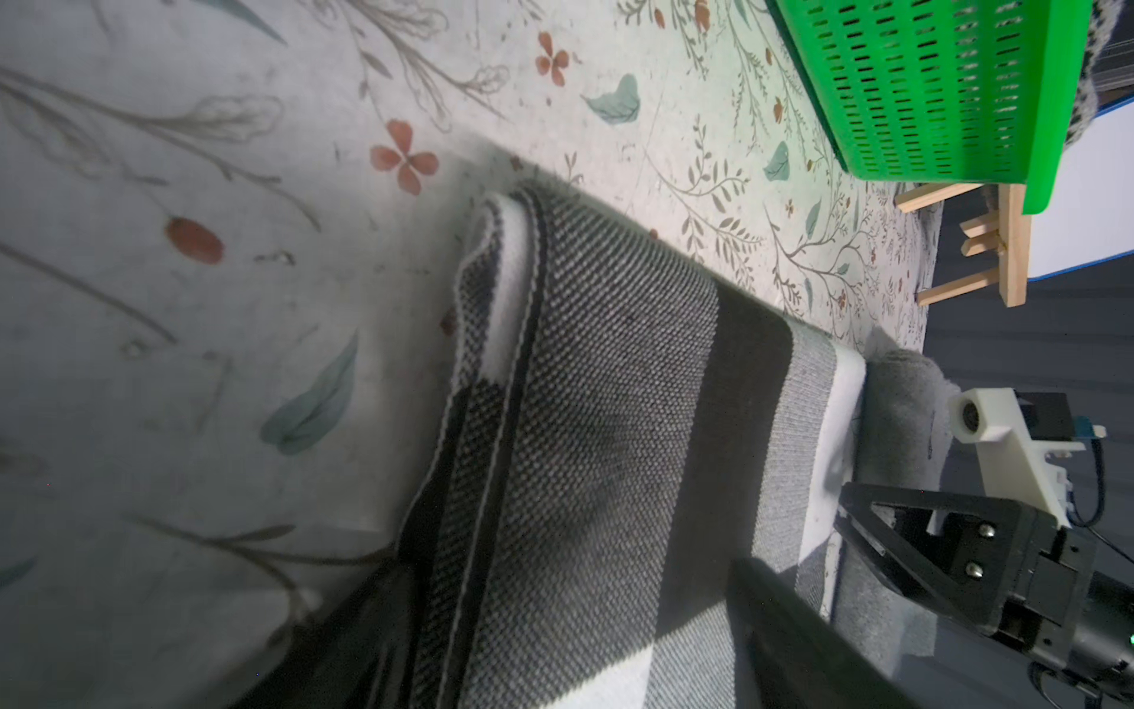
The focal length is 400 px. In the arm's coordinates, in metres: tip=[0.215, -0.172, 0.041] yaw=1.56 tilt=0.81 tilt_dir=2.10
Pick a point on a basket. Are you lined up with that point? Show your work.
Basket: pixel (939, 84)
Where the gripper would land if lowered vertically: (559, 572)
Error right in the picture: about 0.200 m
Error up in the picture: about 0.159 m
Picture right, in the arm's axes = (cos(yaw), sin(yaw)) = (cos(1.56), sin(1.56)) = (0.011, 1.000)
Picture up, in the arm's axes = (-sin(yaw), cos(yaw)) = (-1.000, 0.011)
Move = error right * picture right + error up * picture up = 0.200 * (0.011, 1.000) + 0.159 * (-1.000, 0.011) = (-0.157, 0.202) m
Target = tip + move = (0.215, -0.172) + (-0.157, 0.202) = (0.058, 0.030) m
Distance to move = sqrt((-0.157)^2 + 0.202^2) = 0.256 m
Lined up (within 0.02 m)? 0.256 >= 0.02, so no
